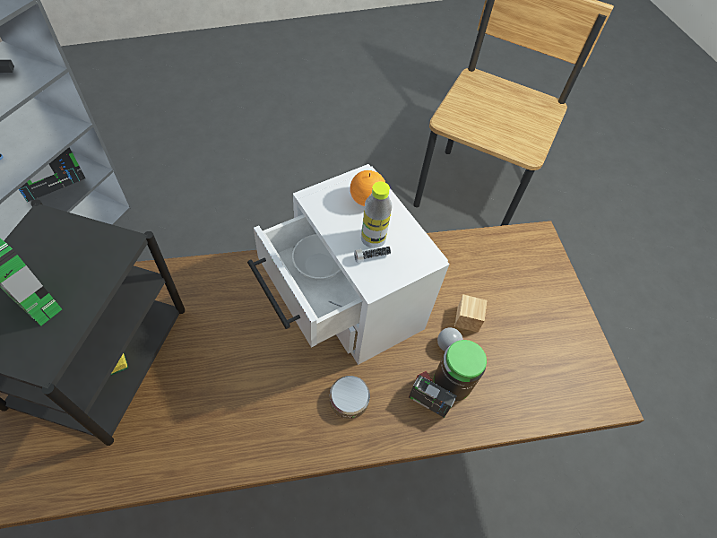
distance from camera to the block located at (x=470, y=313)? Give it in cm. Digits only. 120.6
How far off is the spot at (x=353, y=482) from whoever took this picture? Give it in cm. Digits only. 167.9
How much distance separates the camera from the bolt located at (x=370, y=253)? Give it in cm. Digits only. 99.2
how far away is the bottle located at (x=376, y=216) from the camera in this shot
Give it in cm. Digits only. 94.1
what depth is the box located at (x=432, y=396) at
Give it in cm. Digits only. 107.7
